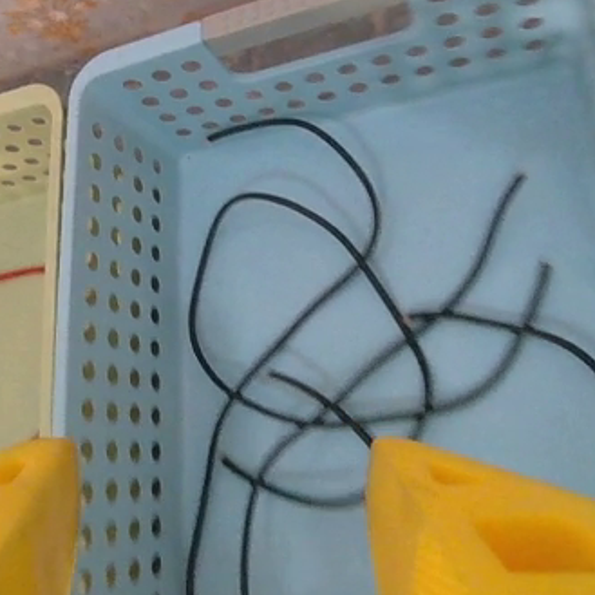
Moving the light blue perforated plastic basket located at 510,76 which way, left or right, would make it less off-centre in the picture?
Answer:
left
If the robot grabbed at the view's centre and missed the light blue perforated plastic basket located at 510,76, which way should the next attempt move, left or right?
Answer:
right
